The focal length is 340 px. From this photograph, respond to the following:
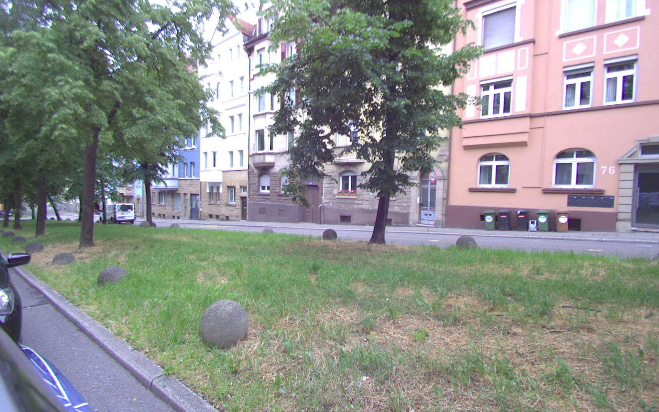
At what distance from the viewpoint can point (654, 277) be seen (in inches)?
183

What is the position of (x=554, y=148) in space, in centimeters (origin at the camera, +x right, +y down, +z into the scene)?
(997, -236, 1484)

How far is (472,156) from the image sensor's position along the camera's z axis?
17165mm

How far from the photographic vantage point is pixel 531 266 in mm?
5766

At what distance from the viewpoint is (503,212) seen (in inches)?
615

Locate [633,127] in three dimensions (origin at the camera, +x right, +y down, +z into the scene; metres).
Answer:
(11.85, -2.90, 13.13)

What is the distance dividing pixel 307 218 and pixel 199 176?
53.1ft

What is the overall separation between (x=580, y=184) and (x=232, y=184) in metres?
25.9

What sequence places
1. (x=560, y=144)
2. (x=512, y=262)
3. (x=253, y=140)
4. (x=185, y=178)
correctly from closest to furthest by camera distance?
(x=512, y=262) < (x=560, y=144) < (x=253, y=140) < (x=185, y=178)

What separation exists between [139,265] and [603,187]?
1663cm

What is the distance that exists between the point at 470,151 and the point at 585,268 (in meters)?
12.8

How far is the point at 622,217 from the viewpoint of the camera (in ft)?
43.7

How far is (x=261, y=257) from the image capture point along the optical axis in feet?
24.1

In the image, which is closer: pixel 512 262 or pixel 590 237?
pixel 512 262

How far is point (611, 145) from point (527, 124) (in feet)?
10.2

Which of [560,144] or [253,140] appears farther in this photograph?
[253,140]

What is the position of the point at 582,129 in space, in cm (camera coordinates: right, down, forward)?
(1070, -301, 1417)

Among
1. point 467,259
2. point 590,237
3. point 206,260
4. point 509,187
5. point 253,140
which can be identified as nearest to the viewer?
point 467,259

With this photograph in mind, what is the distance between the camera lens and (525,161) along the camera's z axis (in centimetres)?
1560

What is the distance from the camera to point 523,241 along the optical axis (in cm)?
1201

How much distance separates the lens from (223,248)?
29.9 feet

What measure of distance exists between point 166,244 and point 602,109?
17202 millimetres
